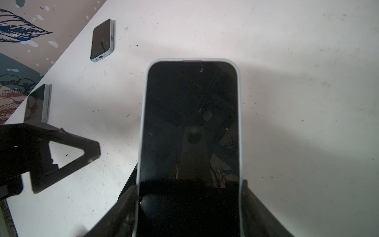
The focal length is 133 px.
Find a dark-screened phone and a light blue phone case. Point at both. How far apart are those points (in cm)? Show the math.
Dark-screened phone: pixel (190, 123), depth ≈ 9.7 cm
Light blue phone case: pixel (239, 123), depth ≈ 9.6 cm
Offset across the image ≈ 3.6 cm
Depth offset = 9.7 − 9.6 = 0.1 cm
Straight-line distance = √(offset across the image² + depth offset²) = √(3.6² + 0.1²) = 3.6 cm
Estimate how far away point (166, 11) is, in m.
0.370
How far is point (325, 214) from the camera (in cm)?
14.2
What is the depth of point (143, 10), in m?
0.408
